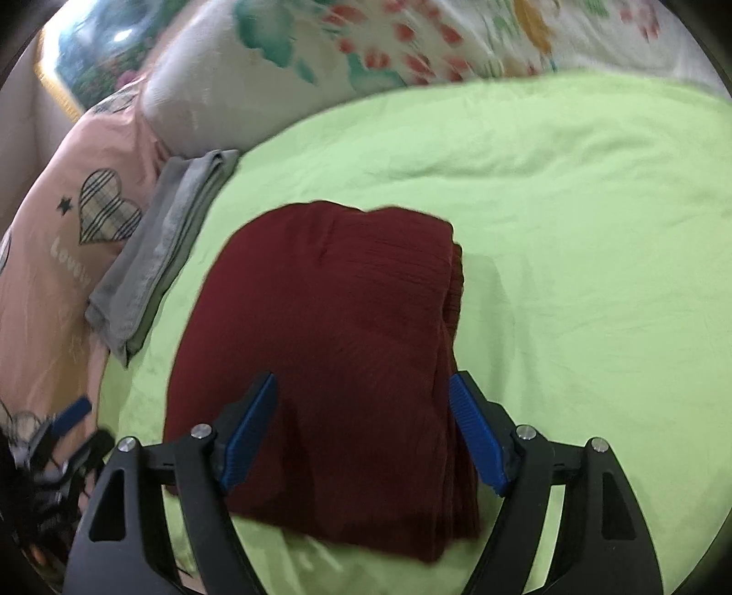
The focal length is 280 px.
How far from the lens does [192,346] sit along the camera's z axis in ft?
0.59

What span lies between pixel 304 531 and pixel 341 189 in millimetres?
326

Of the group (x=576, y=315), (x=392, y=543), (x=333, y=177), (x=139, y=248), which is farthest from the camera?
(x=139, y=248)

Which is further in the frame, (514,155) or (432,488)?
(514,155)

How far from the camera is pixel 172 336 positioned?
35.6 centimetres

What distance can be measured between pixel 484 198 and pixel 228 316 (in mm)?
231

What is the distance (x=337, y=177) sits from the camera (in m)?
0.33

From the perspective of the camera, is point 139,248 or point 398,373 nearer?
point 398,373

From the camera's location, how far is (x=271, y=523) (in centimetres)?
11.9

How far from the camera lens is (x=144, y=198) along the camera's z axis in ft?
1.72

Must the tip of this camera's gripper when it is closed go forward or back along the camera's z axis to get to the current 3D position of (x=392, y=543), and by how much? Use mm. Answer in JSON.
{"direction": "back", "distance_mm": 30}

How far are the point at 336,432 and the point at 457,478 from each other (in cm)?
6.8

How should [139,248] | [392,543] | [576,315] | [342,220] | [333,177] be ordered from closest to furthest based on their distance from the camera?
[392,543] < [576,315] < [342,220] < [333,177] < [139,248]

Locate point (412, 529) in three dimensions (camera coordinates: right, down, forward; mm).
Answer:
(23, 108, 101)

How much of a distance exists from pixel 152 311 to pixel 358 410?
48.4 cm

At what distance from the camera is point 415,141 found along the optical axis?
0.29 meters

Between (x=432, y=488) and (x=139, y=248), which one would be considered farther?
(x=139, y=248)

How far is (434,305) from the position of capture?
162 millimetres

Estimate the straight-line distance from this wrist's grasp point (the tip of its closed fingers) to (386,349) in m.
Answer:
0.02

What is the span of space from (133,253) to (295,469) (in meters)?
0.64

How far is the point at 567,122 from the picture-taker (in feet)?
0.66

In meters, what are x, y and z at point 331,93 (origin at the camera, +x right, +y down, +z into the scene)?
(-0.057, -0.356, 0.378)

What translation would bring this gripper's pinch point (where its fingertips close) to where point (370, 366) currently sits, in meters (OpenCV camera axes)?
(0.002, -0.005, 0.011)

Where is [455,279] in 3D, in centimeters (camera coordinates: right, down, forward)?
(6.3, -1.6, 18.9)

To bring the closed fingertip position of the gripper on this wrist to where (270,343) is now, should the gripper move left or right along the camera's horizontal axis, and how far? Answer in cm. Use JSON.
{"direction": "left", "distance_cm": 5.7}

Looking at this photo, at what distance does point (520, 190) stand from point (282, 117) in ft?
1.47

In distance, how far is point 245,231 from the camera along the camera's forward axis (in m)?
0.24
